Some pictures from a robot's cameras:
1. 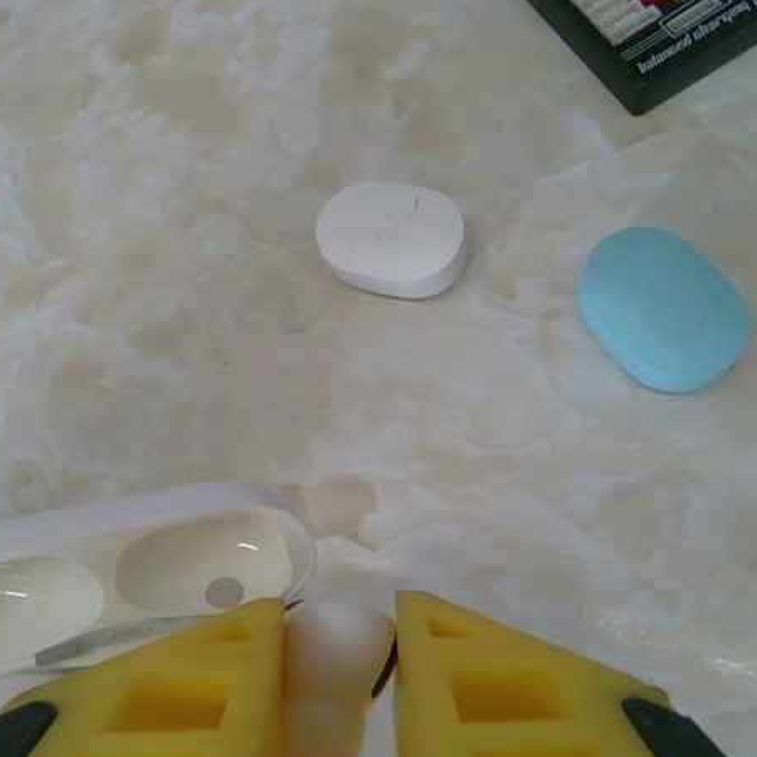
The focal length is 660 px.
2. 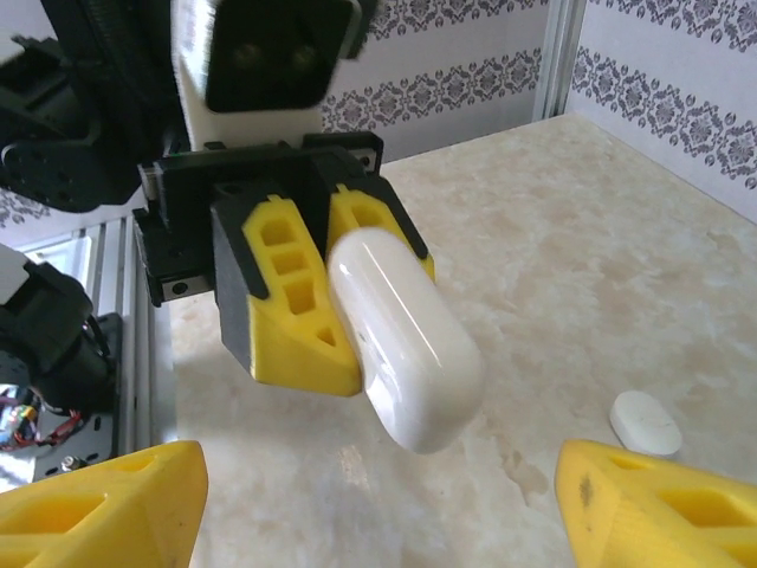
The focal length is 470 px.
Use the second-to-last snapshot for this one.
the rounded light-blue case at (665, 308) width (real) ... 58 mm.
